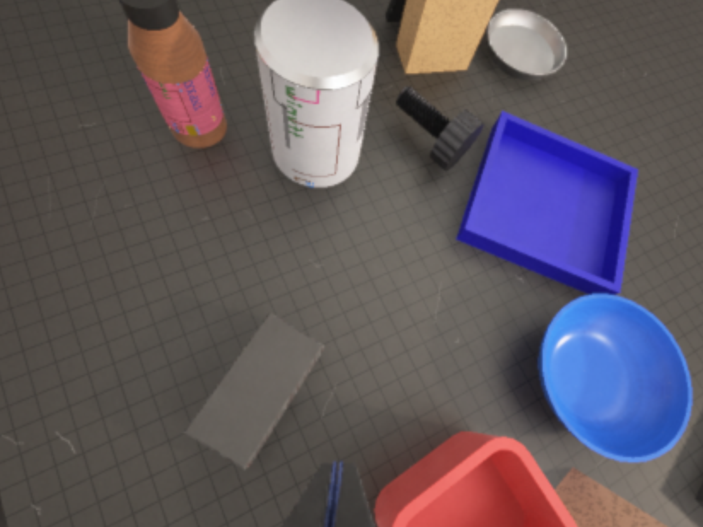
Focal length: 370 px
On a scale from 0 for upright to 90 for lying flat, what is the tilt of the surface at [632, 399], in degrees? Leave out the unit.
56
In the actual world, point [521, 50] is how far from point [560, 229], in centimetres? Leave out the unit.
21
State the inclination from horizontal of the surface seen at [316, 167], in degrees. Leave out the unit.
90
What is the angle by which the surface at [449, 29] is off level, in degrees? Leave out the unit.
90
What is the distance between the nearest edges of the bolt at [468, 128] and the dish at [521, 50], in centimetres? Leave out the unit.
10
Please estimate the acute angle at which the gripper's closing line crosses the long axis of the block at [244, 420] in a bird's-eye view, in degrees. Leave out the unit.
59
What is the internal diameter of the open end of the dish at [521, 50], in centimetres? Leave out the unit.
8
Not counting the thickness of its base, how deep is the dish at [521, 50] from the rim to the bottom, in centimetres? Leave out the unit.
1
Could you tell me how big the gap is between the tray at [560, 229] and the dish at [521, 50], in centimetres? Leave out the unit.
6
